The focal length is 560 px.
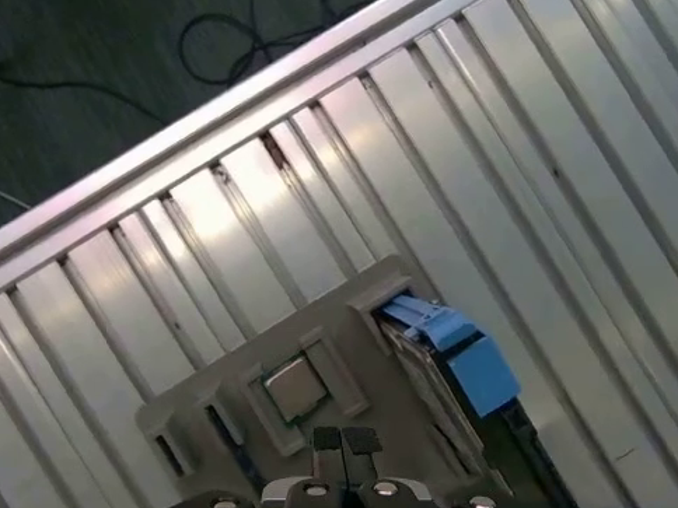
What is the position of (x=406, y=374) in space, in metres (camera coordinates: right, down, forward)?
(0.044, 0.079, 0.373)

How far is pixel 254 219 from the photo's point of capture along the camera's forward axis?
14.94 inches

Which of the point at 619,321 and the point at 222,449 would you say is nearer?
the point at 222,449

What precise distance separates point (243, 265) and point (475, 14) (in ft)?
0.79

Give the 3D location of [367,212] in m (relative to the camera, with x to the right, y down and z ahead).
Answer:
(0.019, -0.029, 0.384)

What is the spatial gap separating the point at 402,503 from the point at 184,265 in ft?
0.95

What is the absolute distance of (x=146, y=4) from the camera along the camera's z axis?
1.18 meters

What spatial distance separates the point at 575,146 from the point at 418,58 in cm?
12.7

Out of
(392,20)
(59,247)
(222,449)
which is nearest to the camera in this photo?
(222,449)

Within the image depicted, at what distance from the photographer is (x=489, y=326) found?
0.39m

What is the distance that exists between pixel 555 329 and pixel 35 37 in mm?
1235

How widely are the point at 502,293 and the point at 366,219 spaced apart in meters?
0.11

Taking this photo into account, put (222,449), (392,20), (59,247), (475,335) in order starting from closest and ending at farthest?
(475,335)
(222,449)
(59,247)
(392,20)

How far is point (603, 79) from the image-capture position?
0.40 metres

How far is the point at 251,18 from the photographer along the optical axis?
3.967 feet

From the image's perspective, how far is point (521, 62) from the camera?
39.6cm

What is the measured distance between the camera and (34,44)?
1.16m

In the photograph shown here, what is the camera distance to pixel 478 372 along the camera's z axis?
0.737 ft

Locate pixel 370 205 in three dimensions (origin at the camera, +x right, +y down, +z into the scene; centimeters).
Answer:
(2.1, -3.4, 38.6)

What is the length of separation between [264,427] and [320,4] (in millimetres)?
1094

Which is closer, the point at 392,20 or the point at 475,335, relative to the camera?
the point at 475,335

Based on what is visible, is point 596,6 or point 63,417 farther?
point 596,6

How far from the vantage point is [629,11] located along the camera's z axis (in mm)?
404
